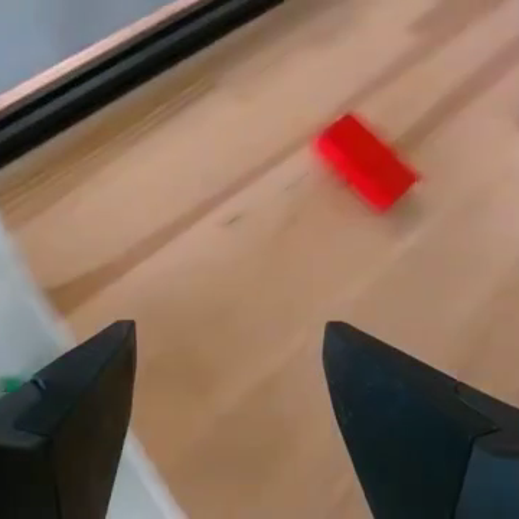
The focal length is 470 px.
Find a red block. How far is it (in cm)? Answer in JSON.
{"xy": [366, 165], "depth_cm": 27.3}
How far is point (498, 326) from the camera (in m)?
0.259
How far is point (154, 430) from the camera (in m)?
0.227
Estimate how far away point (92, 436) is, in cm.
7.2
